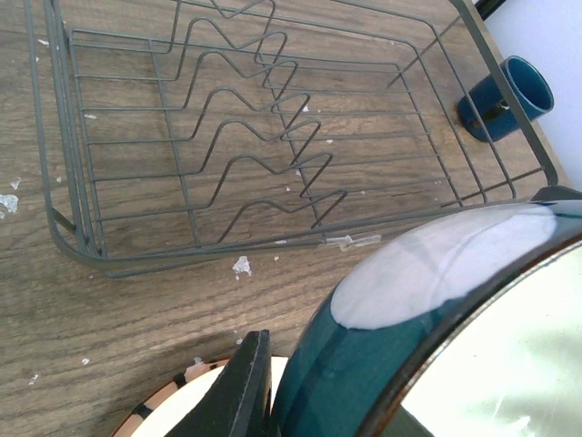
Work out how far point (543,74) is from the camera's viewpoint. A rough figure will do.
26 inches.
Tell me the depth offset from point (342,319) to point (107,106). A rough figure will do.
8 inches.
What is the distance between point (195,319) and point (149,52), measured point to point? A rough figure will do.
9 inches.
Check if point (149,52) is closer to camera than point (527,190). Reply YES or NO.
YES.
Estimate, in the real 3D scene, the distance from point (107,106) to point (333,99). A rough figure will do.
9 inches.
